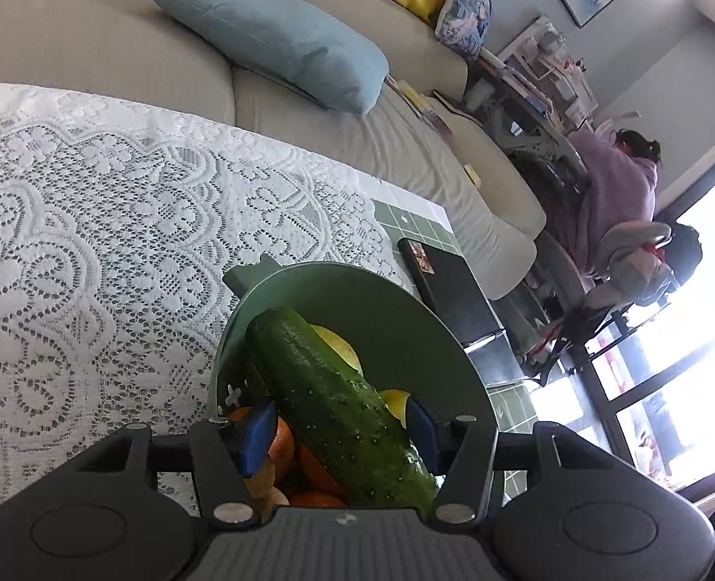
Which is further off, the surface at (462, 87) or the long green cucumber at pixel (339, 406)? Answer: The surface at (462, 87).
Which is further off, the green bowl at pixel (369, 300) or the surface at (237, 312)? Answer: The green bowl at pixel (369, 300).
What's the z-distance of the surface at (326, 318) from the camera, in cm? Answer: That's 24.0 centimetres.
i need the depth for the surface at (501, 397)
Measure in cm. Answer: Somewhere near 42.5 centimetres.
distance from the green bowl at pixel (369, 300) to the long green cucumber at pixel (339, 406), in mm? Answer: Best guess: 121 millimetres.
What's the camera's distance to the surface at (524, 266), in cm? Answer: Maybe 112.7 centimetres.
